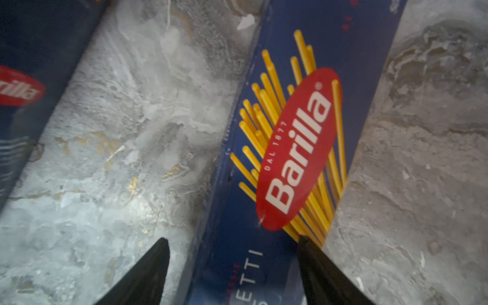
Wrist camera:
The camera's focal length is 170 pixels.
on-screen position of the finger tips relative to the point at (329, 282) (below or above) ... Above
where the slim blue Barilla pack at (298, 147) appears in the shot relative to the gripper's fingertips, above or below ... Above
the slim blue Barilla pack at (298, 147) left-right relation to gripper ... Right
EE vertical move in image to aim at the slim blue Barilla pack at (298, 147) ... Up
